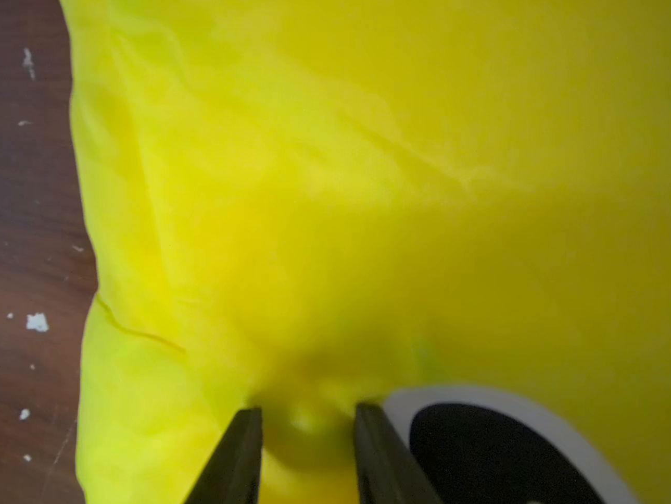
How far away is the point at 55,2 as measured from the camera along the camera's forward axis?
9.9 centimetres

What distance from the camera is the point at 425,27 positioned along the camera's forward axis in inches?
3.24

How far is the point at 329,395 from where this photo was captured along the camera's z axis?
96mm

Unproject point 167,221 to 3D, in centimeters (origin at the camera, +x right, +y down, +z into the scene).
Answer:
(-4.9, -0.8, 9.6)

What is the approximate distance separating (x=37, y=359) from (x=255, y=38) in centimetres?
15.5

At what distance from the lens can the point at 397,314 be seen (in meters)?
0.10

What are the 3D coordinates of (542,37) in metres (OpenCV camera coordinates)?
(0.044, -0.044, 0.081)

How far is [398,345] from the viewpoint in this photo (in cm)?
9.5

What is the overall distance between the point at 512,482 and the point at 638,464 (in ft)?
0.09

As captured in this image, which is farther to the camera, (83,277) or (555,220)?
(83,277)

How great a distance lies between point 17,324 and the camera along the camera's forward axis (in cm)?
13.7

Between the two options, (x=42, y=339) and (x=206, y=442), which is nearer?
(x=206, y=442)

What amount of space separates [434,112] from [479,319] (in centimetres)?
4.8

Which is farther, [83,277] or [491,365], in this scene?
[83,277]

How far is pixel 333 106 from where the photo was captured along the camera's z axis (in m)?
0.09

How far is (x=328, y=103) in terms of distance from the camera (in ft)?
0.28

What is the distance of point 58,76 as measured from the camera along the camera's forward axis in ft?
0.35

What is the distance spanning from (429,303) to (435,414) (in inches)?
0.95

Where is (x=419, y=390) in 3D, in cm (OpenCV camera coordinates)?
(2.0, 3.2, 9.4)

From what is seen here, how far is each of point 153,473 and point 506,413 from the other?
0.10 m
